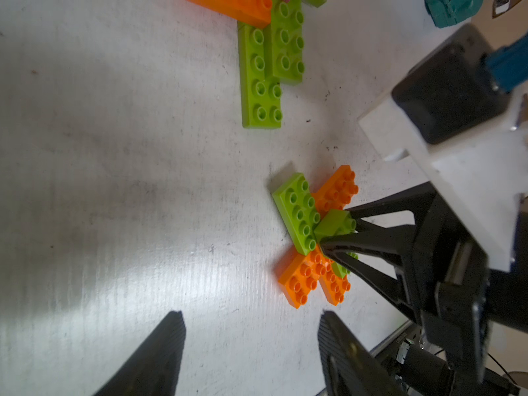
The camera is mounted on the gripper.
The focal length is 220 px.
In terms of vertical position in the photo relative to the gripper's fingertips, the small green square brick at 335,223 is further up.
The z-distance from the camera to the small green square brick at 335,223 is 7.8 inches.
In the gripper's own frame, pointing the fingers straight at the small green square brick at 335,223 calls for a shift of 2.9 inches right and 0.8 inches down.
